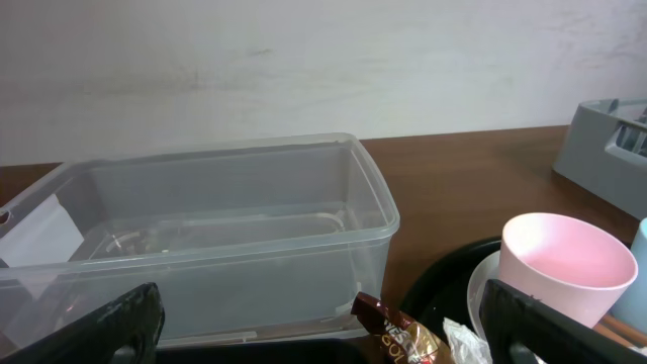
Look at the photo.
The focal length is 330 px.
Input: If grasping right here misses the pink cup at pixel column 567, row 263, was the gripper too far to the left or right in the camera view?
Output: Left
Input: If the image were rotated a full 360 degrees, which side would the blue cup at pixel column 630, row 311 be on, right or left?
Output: Right
